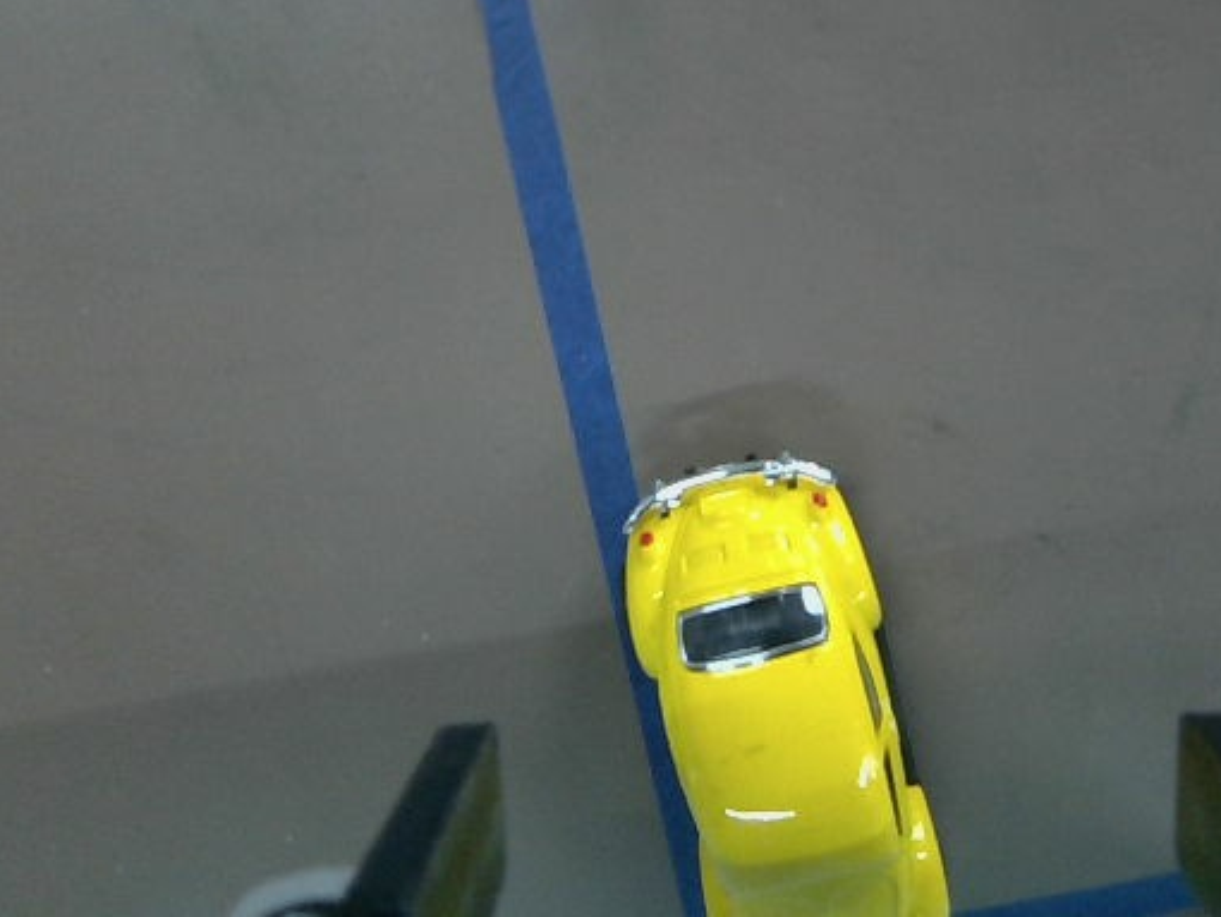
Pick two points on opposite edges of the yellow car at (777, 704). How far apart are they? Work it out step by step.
Actual size ≈ 4.0 cm
Edges: (667, 731), (886, 678)
Size in the image = sqrt((886 - 667)^2 + (731 - 678)^2) = 225 px
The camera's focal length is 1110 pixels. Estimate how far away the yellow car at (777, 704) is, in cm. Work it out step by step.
Depth = focal length * actual size / size in the image = 1110 * 4.0 / 225 = 19.7 cm
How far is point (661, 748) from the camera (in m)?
0.23
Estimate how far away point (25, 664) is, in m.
0.23
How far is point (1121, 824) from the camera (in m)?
0.24
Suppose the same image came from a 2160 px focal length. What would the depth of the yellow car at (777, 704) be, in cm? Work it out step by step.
Depth = focal length * actual size / size in the image = 2160 * 4.0 / 225 = 38.4 cm
